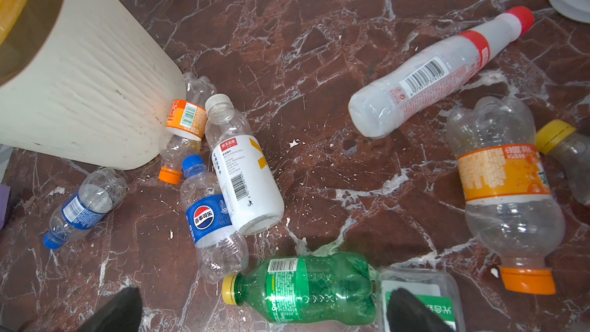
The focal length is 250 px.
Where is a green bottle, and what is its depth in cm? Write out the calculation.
Location: (305, 289)
Endpoints: (222, 288), (373, 288)
Size in the image = 373 - 222 = 151 px
True size: about 15.9 cm
Distance = focal length * true size / size in the image = 250 * 15.9 / 151 = 26.3 cm
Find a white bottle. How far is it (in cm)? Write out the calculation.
Location: (432, 75)
Endpoints: (428, 46), (456, 89)
Size in the image = sqrt((456 - 428)^2 + (89 - 46)^2) = 51 px
True size: about 5.1 cm
Distance = focal length * true size / size in the image = 250 * 5.1 / 51 = 25.0 cm
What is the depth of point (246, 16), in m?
0.451
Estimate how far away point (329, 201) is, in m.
0.315
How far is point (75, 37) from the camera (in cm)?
26.4
